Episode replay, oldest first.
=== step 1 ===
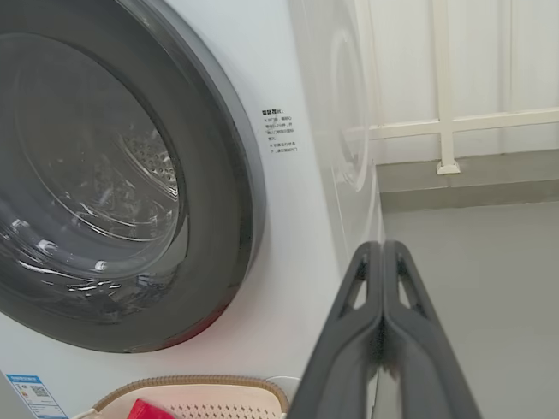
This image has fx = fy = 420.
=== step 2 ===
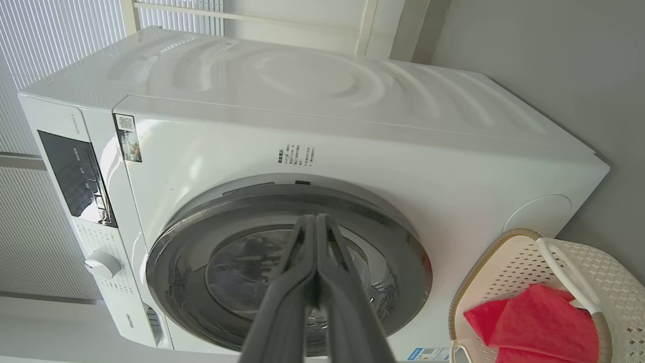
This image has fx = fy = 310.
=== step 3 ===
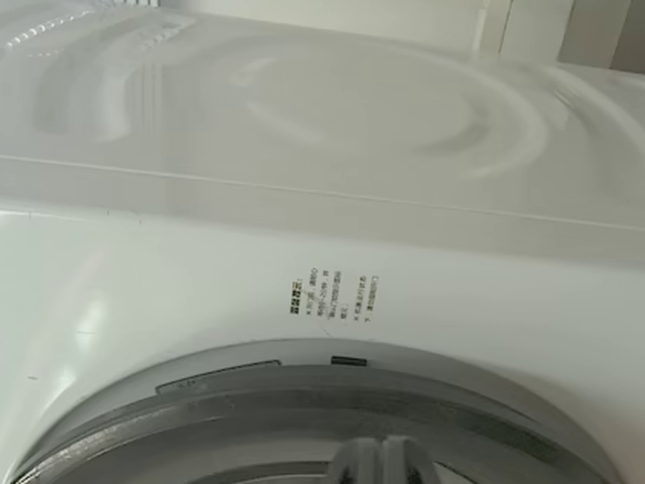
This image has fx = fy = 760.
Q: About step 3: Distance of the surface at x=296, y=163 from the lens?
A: Roughly 45.0cm.
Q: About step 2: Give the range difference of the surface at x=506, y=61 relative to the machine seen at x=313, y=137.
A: Roughly 30.6cm.
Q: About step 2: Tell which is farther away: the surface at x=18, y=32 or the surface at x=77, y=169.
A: The surface at x=18, y=32.
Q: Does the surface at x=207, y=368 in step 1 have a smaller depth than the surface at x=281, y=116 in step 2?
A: No.
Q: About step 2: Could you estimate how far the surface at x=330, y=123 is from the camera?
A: Roughly 40.1cm.
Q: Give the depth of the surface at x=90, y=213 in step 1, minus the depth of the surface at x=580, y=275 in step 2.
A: 26.4cm.
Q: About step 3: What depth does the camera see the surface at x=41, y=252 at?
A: Roughly 39.2cm.
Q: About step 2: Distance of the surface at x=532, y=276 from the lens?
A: Roughly 51.6cm.
